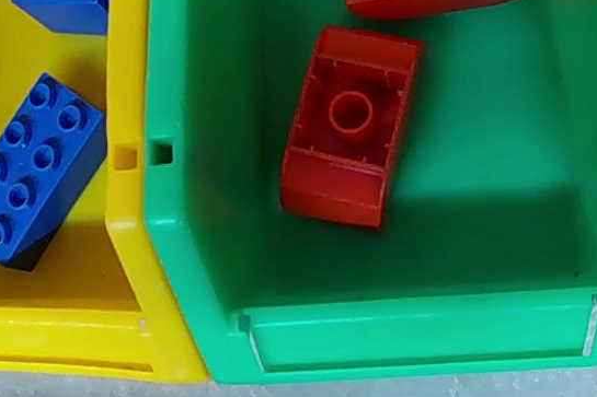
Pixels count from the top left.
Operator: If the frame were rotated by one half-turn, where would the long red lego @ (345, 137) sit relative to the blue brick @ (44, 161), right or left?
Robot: Left
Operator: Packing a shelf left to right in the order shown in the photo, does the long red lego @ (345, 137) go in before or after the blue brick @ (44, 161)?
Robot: After
